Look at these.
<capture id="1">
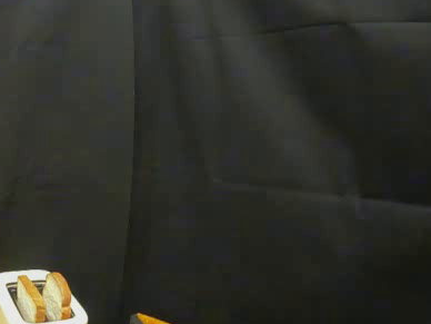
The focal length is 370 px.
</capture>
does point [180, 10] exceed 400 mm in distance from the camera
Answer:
Yes.
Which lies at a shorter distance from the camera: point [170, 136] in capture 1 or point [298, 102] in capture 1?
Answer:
Point [298, 102] in capture 1, I think.
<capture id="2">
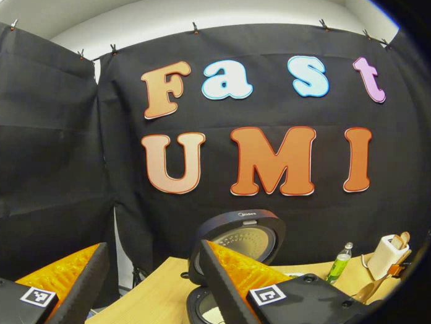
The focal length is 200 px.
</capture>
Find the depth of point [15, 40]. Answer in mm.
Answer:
Estimated at 374 mm.
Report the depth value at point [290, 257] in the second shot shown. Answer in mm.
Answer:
It's about 776 mm away.
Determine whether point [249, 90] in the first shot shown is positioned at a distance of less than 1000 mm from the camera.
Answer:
Yes.
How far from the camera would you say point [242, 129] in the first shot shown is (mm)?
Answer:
Approximately 761 mm.
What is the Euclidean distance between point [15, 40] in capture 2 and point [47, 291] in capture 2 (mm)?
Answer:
Estimated: 1128 mm.
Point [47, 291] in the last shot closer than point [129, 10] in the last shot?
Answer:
Yes.
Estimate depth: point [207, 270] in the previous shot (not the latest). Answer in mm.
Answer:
Somewhere near 785 mm.
